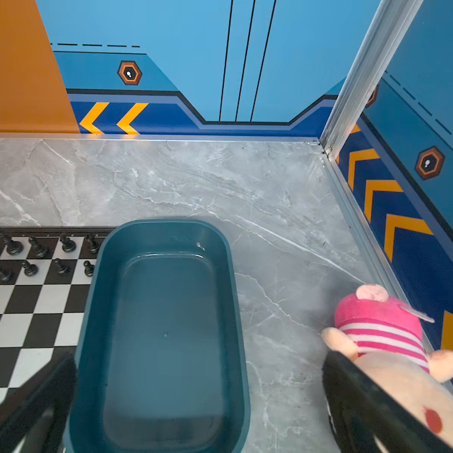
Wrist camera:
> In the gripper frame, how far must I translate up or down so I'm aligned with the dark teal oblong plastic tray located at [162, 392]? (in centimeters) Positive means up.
-20
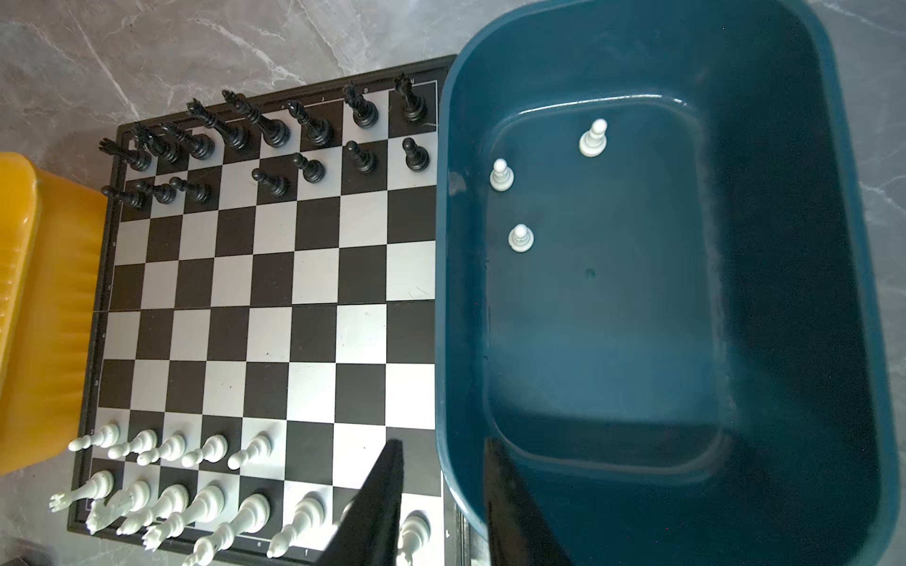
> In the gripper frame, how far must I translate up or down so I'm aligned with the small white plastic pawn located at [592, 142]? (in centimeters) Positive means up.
7
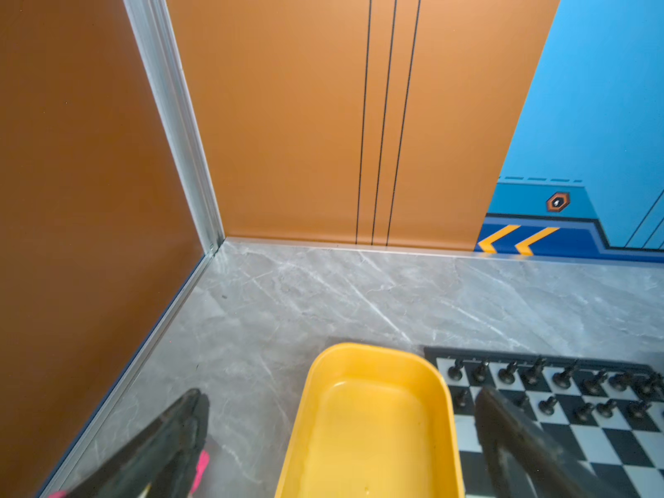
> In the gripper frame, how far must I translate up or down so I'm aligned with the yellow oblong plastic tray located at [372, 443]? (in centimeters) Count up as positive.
-26
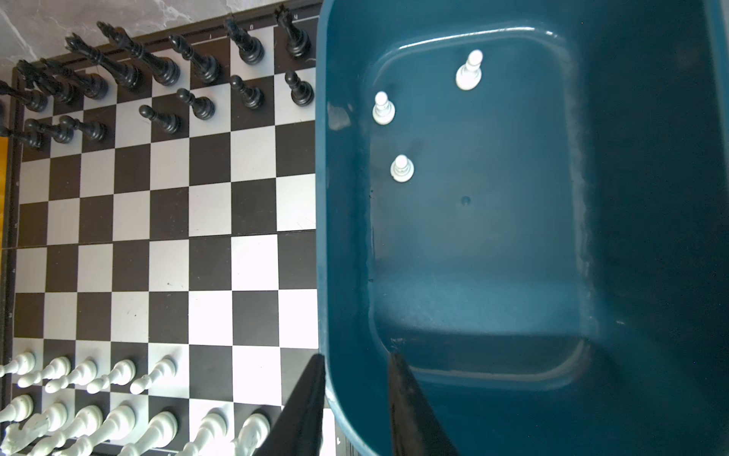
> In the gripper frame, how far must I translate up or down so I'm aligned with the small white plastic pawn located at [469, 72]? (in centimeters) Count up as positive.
9
